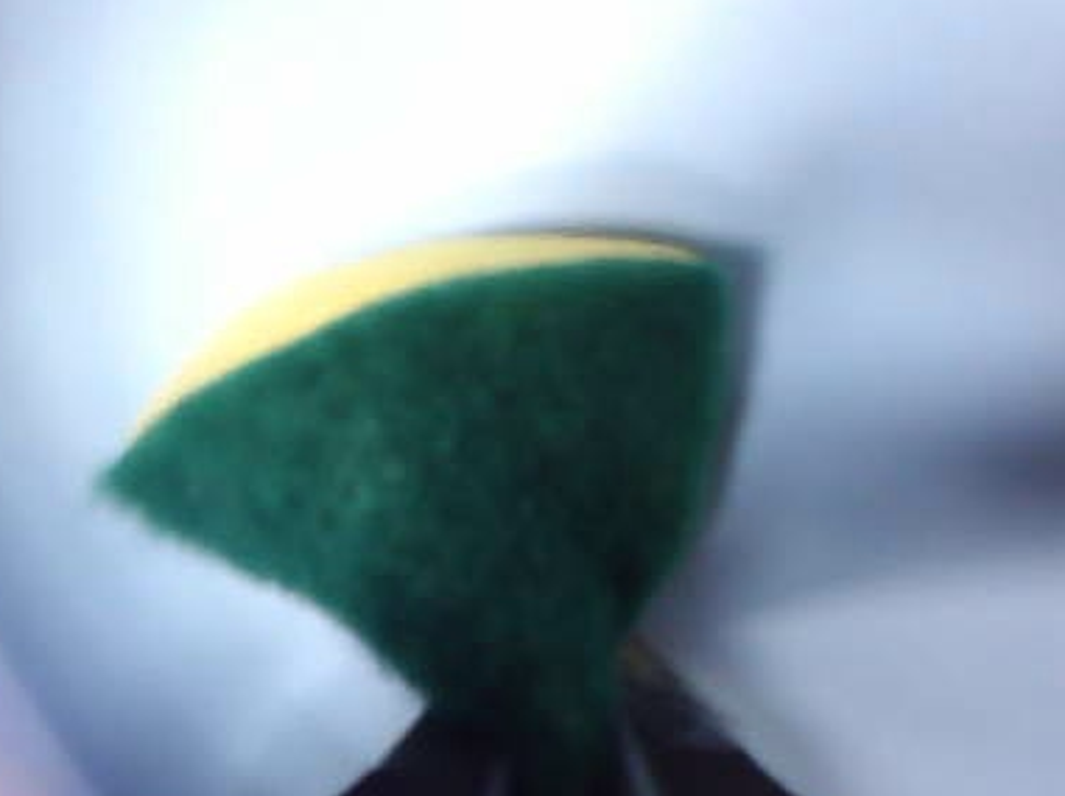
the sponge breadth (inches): 2.3
